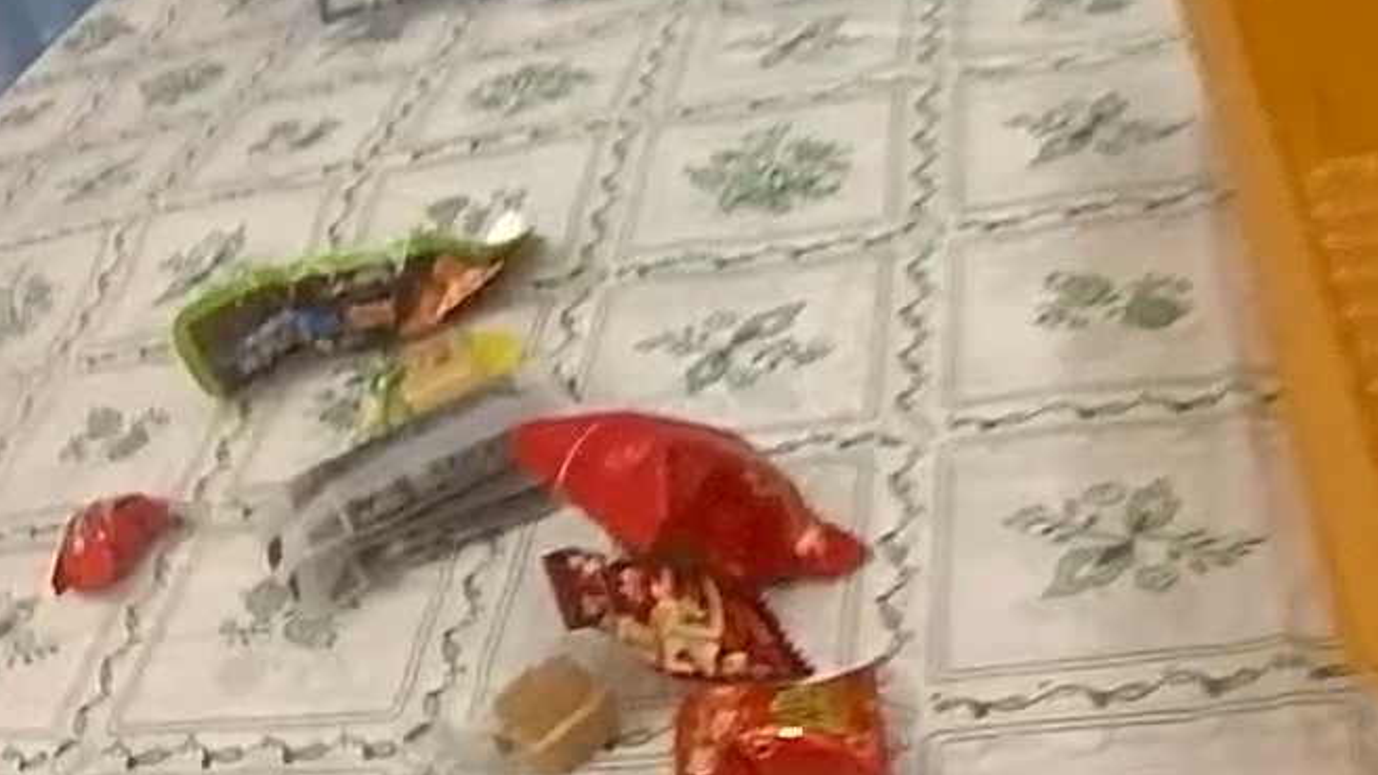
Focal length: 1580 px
**Question:** Split the photo with one vertical cut so the red candy packet at column 673, row 488 and the small red candy at column 112, row 534 land in different parts: is the red candy packet at column 673, row 488 in the right or left part? Answer in JSON.
**Answer:** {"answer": "right"}

**Question:** If you scanned the image starting at its right edge, which would you reach last, the red candy packet at column 673, row 488 or the small red candy at column 112, row 534? Answer in JSON.
**Answer:** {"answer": "the small red candy"}

